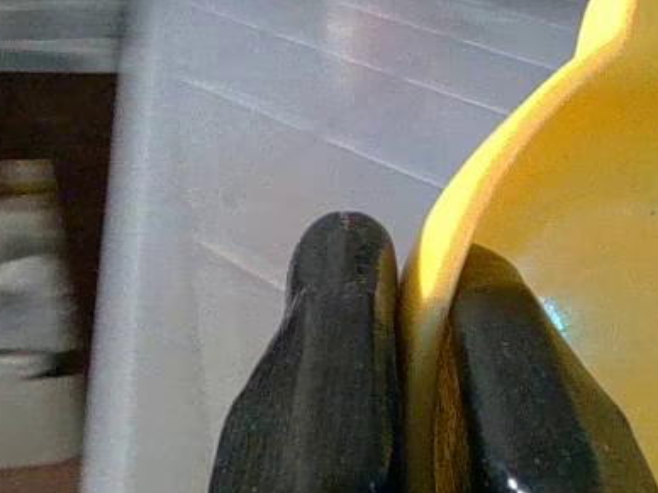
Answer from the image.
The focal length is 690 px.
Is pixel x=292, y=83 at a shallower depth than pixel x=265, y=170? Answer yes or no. no
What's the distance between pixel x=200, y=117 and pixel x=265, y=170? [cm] 6 centimeters
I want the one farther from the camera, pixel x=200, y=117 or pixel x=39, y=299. pixel x=39, y=299
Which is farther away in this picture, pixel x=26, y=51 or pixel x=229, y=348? pixel x=26, y=51
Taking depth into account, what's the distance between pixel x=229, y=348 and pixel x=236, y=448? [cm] 16 centimeters
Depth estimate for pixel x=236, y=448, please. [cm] 6 centimeters
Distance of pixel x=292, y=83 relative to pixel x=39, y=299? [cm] 63 centimeters
